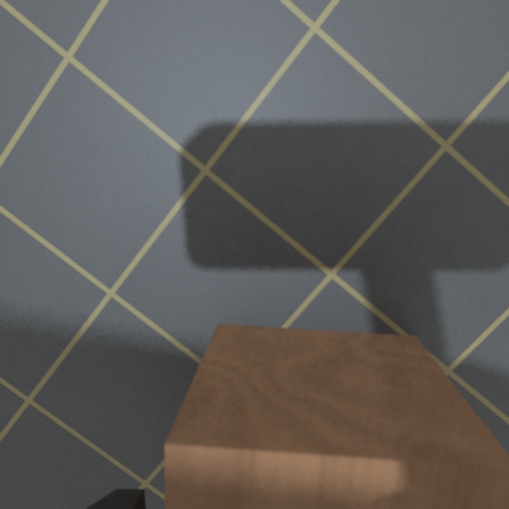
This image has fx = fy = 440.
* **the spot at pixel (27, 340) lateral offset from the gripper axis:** left 6.7cm
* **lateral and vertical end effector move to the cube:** left 0.3cm / up 1.8cm
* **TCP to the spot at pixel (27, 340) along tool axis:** 3.3cm
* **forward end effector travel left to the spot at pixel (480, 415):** 3.0cm
